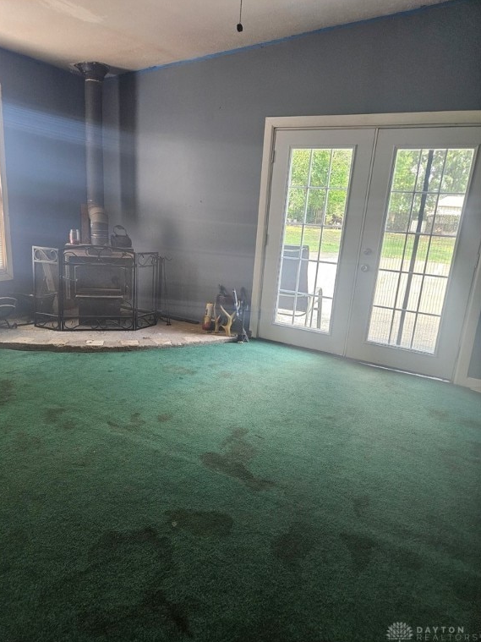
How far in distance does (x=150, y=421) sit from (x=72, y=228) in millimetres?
3315

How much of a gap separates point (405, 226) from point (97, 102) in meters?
3.53

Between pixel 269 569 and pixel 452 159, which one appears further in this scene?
pixel 452 159

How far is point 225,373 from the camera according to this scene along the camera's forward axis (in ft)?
10.6

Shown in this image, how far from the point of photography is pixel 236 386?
3.01 meters

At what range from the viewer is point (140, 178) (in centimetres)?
460

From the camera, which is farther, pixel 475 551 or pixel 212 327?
pixel 212 327

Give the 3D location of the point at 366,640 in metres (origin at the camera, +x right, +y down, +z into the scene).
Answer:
(0.39, 1.00, 1.23)

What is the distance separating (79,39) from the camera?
3542 mm

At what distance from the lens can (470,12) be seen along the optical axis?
2.76m

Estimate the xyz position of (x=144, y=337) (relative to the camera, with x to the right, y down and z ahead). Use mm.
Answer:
(-937, 158, 3849)

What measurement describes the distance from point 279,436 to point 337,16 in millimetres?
3185

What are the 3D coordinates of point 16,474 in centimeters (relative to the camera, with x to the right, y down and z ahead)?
(-106, 72, 186)

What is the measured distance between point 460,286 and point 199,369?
7.28 feet

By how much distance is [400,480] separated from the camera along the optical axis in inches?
78.8

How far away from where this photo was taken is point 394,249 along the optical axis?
11.1ft

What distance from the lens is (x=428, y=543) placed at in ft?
5.30

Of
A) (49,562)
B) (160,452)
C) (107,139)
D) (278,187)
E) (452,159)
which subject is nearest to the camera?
(49,562)

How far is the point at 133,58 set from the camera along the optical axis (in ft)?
13.1

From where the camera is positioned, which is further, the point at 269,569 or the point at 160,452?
the point at 160,452

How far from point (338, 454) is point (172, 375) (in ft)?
4.84

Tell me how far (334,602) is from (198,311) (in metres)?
3.47

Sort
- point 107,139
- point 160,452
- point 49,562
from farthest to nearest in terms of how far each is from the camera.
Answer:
point 107,139, point 160,452, point 49,562
